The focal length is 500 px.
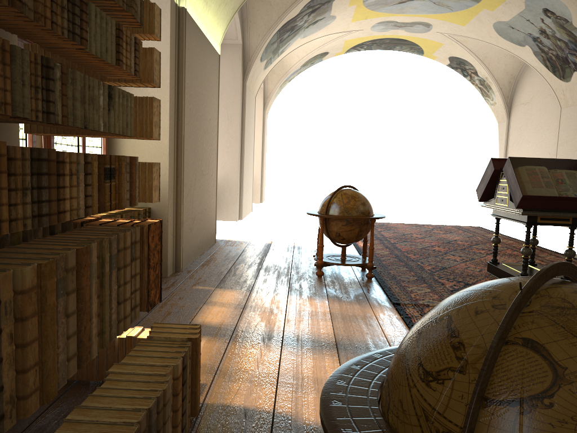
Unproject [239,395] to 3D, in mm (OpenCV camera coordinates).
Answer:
(-363, 1244, 3680)

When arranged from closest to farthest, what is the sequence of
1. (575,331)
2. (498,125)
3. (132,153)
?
(575,331) → (132,153) → (498,125)

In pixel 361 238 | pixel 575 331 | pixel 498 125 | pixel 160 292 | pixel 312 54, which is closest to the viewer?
pixel 575 331

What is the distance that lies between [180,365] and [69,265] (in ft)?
3.02

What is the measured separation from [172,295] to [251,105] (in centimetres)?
1165

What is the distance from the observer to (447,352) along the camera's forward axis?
130cm

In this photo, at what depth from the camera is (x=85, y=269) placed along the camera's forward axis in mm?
2355

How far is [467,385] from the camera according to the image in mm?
1207

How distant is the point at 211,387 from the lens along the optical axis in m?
3.79

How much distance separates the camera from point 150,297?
329 cm

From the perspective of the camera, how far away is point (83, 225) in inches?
126

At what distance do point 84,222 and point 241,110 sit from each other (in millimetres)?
12419

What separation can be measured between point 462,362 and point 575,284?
17.0 inches

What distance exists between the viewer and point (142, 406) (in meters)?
2.30

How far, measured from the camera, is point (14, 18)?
1.82 metres

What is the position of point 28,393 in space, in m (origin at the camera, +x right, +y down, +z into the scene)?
(-0.98, 0.63, 1.89)

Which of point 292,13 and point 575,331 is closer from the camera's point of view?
point 575,331

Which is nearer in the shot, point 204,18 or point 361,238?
point 361,238

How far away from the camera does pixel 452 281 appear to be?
779 centimetres

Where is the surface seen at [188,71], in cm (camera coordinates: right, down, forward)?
(-157, -242, 782)

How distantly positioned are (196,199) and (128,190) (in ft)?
19.7

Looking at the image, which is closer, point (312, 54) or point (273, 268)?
point (273, 268)

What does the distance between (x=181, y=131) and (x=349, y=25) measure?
13725mm
